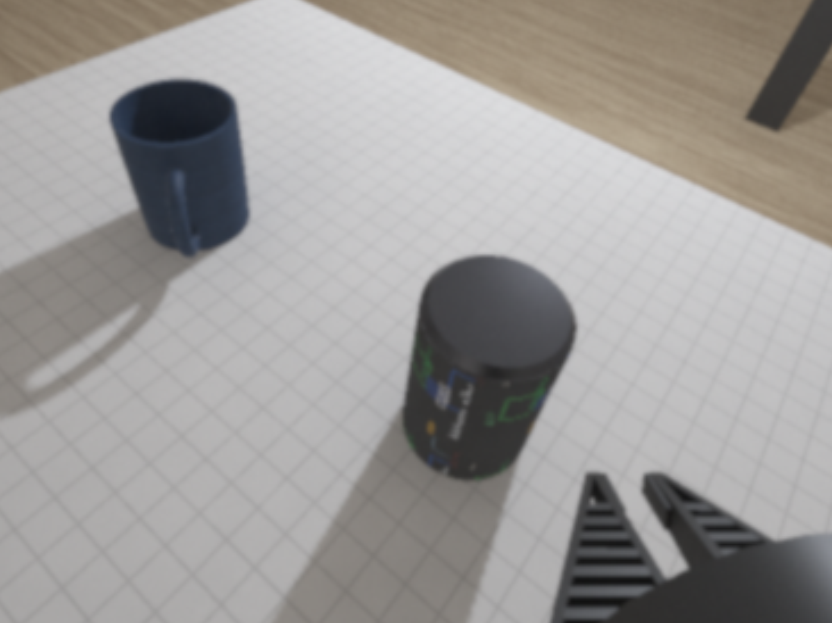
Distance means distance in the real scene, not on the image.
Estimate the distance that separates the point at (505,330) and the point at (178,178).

22 centimetres

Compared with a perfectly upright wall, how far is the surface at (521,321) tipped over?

90°

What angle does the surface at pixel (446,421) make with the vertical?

0°

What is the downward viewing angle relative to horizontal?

51°

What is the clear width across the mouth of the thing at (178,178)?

7 centimetres

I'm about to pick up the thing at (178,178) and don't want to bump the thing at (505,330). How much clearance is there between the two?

16 centimetres

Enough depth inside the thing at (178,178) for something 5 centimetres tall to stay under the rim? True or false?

True

